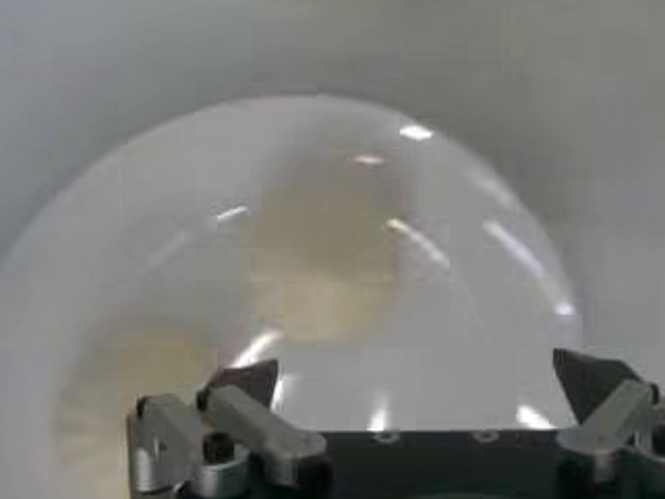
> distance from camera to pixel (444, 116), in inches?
About 14.6in.
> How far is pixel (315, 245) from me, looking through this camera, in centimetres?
Looks like 35.4cm.
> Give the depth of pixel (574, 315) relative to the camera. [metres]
Estimated at 0.366m.
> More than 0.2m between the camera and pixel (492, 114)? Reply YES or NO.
YES
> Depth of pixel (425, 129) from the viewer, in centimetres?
Looks like 34.1cm.
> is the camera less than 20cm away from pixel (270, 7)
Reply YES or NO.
NO
